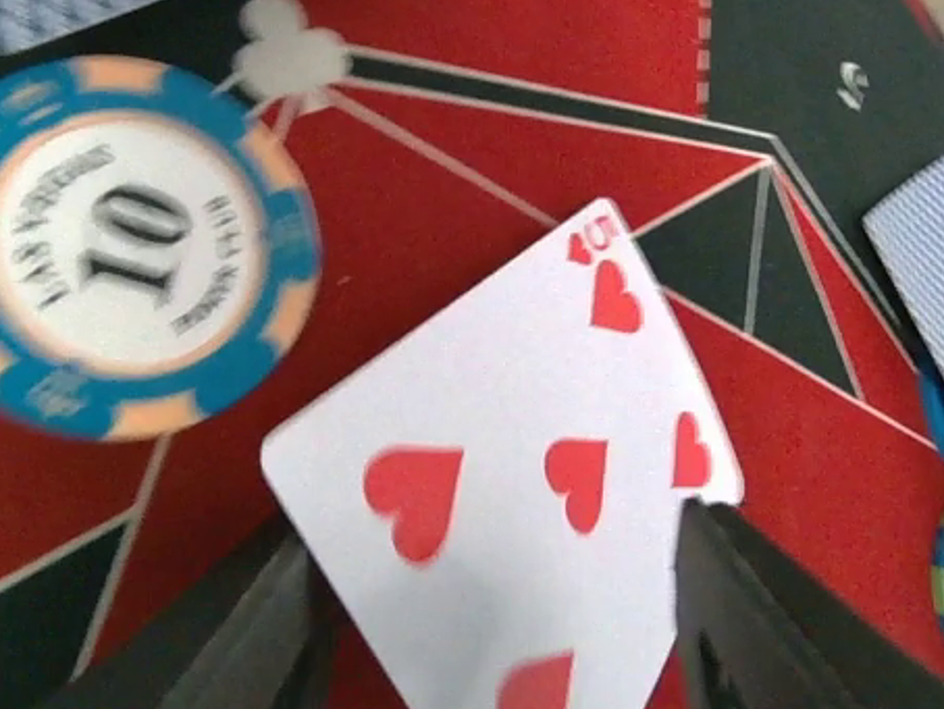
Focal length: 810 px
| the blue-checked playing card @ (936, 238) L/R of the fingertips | right |
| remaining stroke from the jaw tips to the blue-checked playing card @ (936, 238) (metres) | 0.123 |
